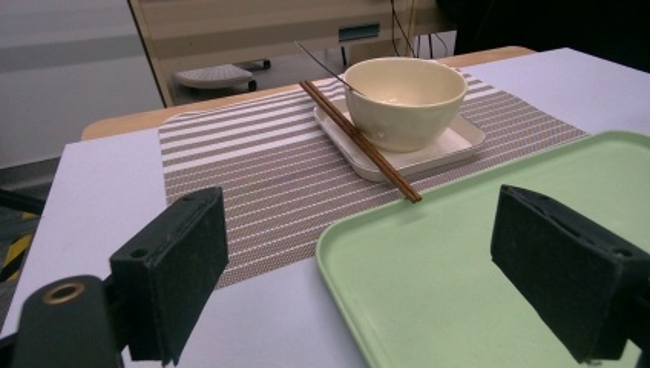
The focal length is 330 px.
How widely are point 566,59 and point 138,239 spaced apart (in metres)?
0.710

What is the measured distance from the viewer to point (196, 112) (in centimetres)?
43.5

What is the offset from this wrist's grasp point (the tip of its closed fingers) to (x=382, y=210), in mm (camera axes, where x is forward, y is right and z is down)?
(154, 36, 14)

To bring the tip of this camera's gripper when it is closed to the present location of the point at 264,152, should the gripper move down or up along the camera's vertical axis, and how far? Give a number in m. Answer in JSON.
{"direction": "up", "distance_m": 0.041}

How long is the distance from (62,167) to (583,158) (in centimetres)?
52.7

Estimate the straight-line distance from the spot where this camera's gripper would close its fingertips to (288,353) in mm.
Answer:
122

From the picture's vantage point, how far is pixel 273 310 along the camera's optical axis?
211 millimetres

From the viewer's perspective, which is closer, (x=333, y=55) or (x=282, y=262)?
(x=282, y=262)

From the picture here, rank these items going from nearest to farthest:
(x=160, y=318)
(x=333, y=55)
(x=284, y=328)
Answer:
(x=160, y=318)
(x=284, y=328)
(x=333, y=55)

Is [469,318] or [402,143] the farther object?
[402,143]

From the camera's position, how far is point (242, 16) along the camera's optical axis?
1.317 m

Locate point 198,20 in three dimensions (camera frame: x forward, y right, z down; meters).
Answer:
(1.262, -0.486, -0.624)

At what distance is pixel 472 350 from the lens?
189mm

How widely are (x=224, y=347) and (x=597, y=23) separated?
4.764ft

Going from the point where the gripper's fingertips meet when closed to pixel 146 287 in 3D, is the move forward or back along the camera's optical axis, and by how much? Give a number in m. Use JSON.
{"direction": "back", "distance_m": 0.052}

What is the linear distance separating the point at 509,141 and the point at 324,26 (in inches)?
50.95

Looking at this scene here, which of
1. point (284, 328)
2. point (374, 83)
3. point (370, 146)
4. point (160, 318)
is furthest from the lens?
point (374, 83)

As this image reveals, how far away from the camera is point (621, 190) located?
29.6cm

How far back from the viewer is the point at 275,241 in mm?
255

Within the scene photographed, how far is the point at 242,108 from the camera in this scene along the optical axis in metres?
0.431

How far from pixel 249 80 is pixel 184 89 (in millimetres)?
375

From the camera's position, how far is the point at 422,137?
0.312 m

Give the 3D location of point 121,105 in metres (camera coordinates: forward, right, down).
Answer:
(1.269, -0.783, -0.304)

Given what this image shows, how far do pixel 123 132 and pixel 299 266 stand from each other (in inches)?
12.99

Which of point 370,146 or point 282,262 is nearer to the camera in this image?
point 282,262

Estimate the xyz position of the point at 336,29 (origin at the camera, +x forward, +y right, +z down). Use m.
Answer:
(1.494, 0.049, -0.695)

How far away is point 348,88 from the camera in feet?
1.012
